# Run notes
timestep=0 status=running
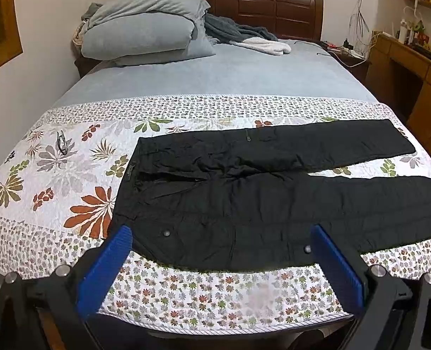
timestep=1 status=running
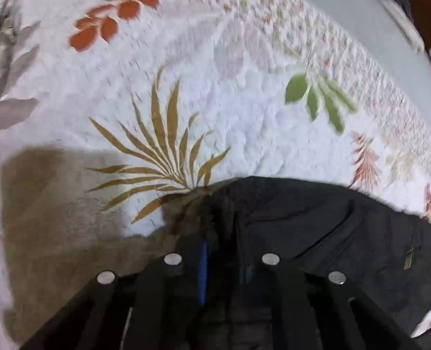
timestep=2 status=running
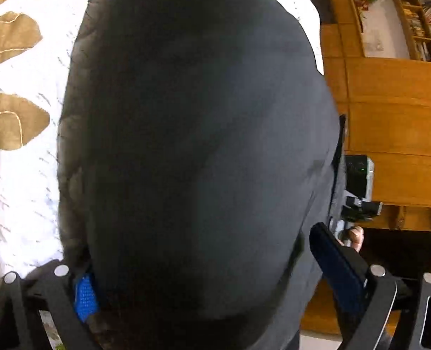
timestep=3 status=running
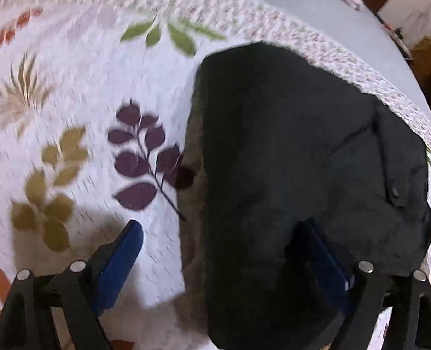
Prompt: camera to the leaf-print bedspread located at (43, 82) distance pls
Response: 13.9 cm from the camera.

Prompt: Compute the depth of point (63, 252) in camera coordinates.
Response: Looks like 11.0 cm.

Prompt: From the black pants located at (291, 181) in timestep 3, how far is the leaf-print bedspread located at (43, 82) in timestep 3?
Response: Close to 22.4 cm.

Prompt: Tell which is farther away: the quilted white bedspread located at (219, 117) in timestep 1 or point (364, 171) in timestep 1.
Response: Point (364, 171) in timestep 1 is the farther one.

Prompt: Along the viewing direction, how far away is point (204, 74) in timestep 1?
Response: Around 15.5 cm.

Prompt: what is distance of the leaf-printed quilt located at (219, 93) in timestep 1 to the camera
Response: About 15.6 cm from the camera.

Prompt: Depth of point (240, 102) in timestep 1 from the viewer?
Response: The camera is 16.1 cm from point (240, 102) in timestep 1.

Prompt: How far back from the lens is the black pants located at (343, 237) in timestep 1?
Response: Around 18.0 cm.

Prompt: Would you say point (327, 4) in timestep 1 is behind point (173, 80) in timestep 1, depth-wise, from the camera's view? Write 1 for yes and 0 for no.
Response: 1

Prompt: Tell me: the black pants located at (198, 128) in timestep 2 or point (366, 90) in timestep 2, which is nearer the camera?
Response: The black pants located at (198, 128) in timestep 2 sits closer.

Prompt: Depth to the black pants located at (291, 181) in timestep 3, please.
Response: Roughly 12.4 cm from the viewpoint.

